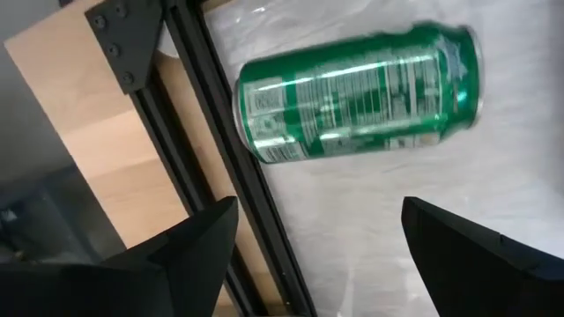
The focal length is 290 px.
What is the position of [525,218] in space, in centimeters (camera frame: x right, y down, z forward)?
(17.7, 4.2, 20.8)

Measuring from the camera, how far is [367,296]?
0.272 m

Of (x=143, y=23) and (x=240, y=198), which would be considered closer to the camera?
(x=143, y=23)

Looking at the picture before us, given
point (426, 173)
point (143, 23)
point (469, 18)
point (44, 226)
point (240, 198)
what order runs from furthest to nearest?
1. point (44, 226)
2. point (240, 198)
3. point (426, 173)
4. point (143, 23)
5. point (469, 18)

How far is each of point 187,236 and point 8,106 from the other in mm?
1514

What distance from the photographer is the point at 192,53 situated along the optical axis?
7.81 inches

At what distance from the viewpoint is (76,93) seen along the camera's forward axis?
24.5 centimetres

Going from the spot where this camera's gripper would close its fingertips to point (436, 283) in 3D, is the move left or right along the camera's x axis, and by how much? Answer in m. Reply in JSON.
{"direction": "right", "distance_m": 0.034}

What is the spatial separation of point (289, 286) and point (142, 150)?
0.184m

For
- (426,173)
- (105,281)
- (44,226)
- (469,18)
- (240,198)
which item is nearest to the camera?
(105,281)

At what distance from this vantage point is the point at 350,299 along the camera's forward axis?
0.279 m

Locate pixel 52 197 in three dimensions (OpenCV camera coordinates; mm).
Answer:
(-895, 140, 1087)

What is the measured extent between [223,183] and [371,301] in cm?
18.2

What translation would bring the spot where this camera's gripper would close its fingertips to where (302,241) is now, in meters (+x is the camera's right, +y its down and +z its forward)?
(0.007, 0.056, 0.155)

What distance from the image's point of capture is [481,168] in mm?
201

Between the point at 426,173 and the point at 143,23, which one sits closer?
the point at 143,23

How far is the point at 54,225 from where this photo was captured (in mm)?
1122

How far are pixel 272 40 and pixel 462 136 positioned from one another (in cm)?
14.8

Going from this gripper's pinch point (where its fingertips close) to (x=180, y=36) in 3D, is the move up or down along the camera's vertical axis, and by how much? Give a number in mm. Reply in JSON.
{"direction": "up", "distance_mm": 104}

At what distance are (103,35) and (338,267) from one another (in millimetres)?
268

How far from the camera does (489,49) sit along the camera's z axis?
0.172 metres

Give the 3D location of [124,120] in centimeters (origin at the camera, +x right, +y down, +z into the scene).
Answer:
(-13.6, -3.5, 24.2)

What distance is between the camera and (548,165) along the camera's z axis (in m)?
0.189

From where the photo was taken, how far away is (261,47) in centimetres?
20.5

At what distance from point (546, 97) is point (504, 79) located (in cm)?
2.7

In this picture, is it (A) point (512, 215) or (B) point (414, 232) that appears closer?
(B) point (414, 232)

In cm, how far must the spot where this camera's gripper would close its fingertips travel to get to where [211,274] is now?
4.3
